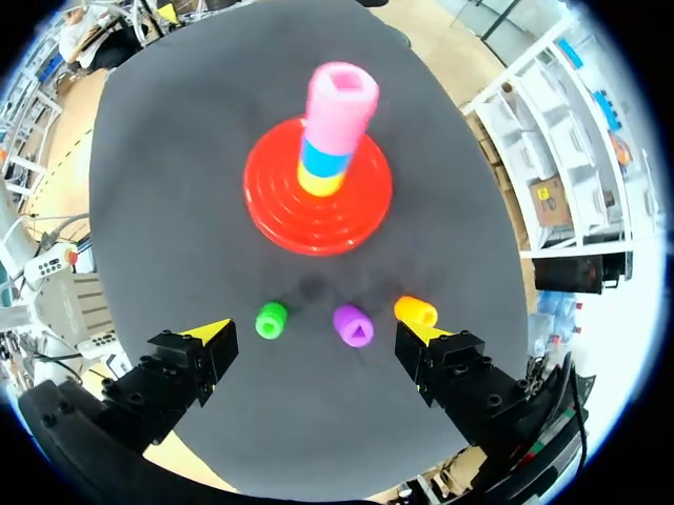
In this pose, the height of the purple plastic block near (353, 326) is 5.2 centimetres.
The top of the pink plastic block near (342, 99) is 16.3 centimetres above the table.
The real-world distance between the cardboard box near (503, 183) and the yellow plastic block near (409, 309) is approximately 147.7 centimetres.
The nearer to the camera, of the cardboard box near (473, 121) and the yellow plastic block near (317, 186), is the yellow plastic block.
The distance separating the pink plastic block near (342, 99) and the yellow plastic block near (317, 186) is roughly 11.7 centimetres.
